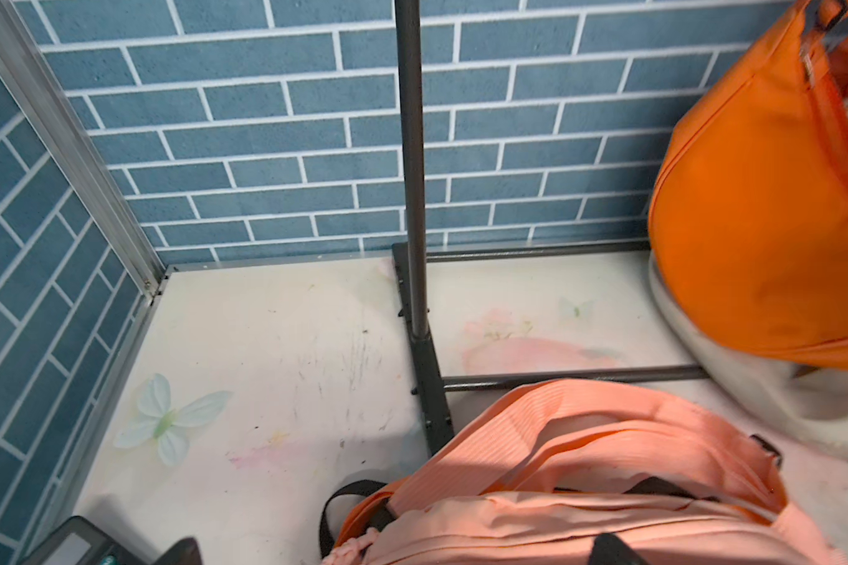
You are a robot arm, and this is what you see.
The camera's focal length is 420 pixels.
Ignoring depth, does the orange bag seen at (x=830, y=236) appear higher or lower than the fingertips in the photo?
higher

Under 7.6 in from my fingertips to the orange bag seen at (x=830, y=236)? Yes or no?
no

